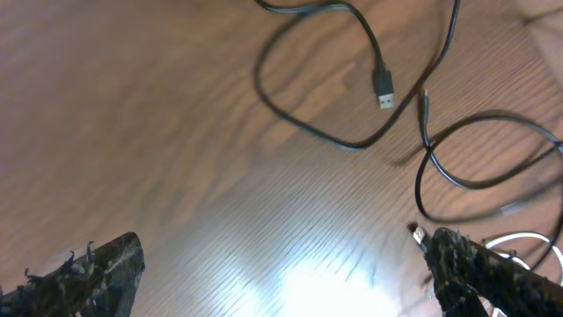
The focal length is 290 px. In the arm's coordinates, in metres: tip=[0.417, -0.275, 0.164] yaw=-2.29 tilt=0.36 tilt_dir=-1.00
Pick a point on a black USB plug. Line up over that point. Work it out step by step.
Black USB plug: at (382, 75)
Spot straight below the gripper: (260, 178)
Gap right in the image ≈ 0.113 m
Gap up in the image ≈ 0.097 m
Image right, in the arm's axes = (cos(yaw), sin(yaw)) = (cos(-2.29), sin(-2.29)) = (-0.659, -0.752)
Image up, in the arm's axes = (-sin(yaw), cos(yaw)) = (0.752, -0.659)
Move = gap right · image right + gap up · image up = 0.113 · (-0.659, -0.752) + 0.097 · (0.752, -0.659) = (-0.002, -0.149) m
Goal = tip + move = (0.417, -0.275) + (-0.002, -0.149) = (0.415, -0.424) m
Length of the move = √((-0.002)² + (-0.149)²) = 0.149 m
Lined up before moving (within 0.02 m)? 0.149 ≥ 0.02, so no
